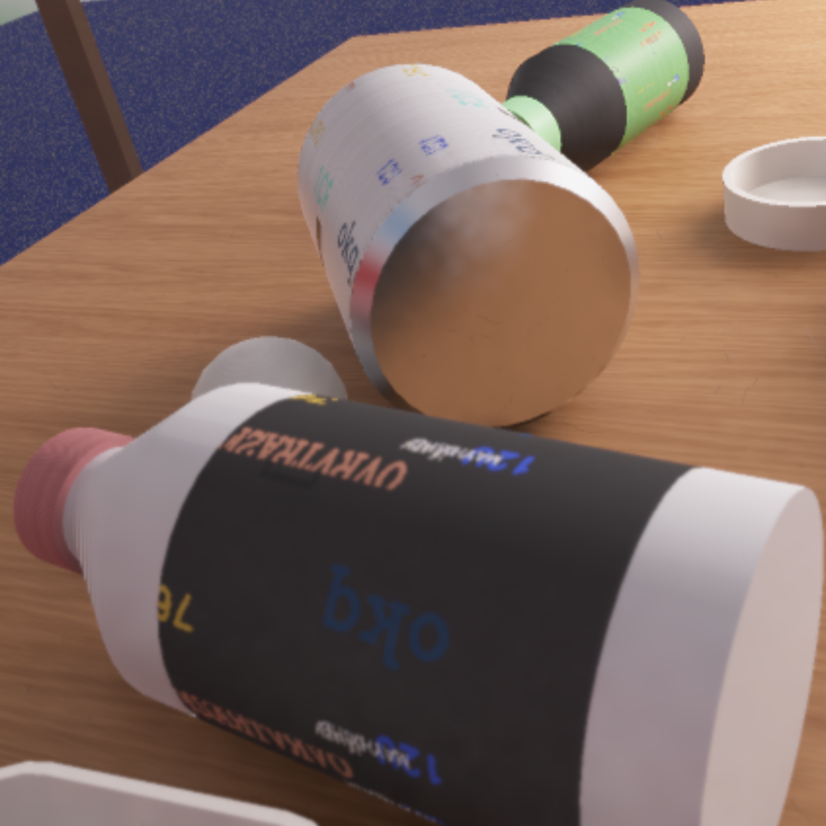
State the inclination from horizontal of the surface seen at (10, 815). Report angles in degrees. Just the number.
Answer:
90
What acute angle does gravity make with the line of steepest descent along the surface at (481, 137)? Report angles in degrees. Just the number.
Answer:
79
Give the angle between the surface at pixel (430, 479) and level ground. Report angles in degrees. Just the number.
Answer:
5
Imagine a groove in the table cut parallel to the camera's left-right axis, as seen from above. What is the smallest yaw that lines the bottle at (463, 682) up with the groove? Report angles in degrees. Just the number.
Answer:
33
